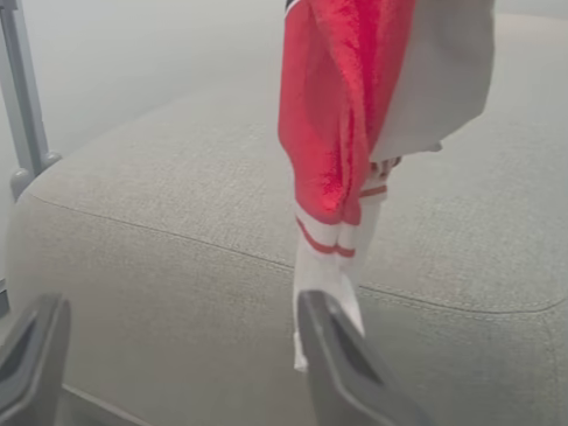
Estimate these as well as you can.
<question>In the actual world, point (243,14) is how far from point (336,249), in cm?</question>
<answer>Somewhere around 129.4 cm.</answer>
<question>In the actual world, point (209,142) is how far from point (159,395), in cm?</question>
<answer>Somewhere around 25.3 cm.</answer>
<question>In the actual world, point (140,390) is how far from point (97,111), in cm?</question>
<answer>Somewhere around 64.8 cm.</answer>
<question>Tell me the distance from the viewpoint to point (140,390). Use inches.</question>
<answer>That's 21.4 in.</answer>
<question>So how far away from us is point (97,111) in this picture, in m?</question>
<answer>That's 1.038 m.</answer>
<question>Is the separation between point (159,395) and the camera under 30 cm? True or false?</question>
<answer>False</answer>
